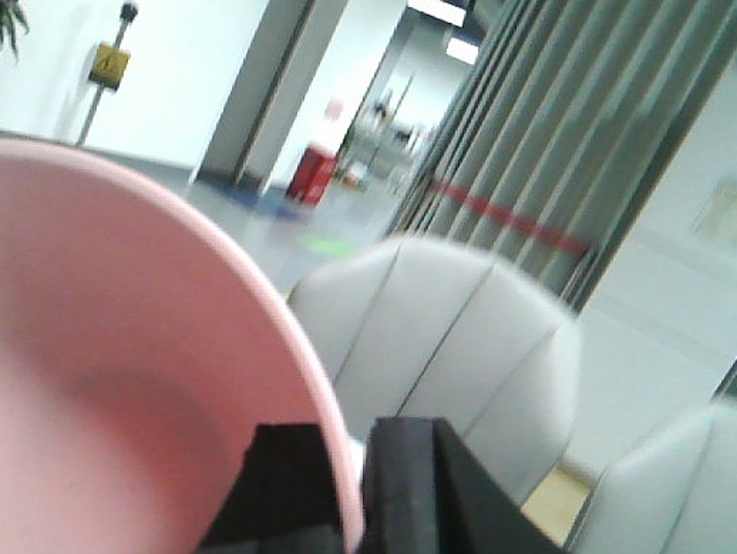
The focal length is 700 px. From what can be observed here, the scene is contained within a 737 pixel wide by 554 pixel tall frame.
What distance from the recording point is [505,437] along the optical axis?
41.44 inches

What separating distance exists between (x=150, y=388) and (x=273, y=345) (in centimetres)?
5.1

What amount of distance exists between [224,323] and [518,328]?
3.415 ft

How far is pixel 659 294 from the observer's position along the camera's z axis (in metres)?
2.890

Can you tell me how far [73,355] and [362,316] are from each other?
3.368 ft

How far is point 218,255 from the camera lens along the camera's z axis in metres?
0.112

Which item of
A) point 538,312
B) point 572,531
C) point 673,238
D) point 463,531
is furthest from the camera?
point 673,238

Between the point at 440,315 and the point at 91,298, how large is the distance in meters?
1.062

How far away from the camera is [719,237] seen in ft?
9.175

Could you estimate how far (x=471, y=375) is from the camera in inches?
44.93

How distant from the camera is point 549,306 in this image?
116.6 centimetres

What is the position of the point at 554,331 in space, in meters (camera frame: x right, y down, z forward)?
(0.293, 0.085, 1.124)

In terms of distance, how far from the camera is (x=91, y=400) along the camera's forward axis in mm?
159

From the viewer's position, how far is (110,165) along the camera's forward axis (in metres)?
0.117

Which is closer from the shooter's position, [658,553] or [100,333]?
[100,333]

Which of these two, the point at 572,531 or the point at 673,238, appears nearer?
the point at 572,531

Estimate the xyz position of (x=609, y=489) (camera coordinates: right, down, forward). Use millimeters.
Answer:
(316, 279, 941)

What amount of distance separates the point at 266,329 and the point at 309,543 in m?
0.041

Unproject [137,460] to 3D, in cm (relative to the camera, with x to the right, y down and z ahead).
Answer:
(-5.2, 4.2, 15.7)

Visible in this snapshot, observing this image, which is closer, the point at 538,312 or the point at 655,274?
the point at 538,312

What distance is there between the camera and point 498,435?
106.6cm

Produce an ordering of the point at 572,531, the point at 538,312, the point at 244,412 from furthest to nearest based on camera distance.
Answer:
the point at 538,312, the point at 572,531, the point at 244,412
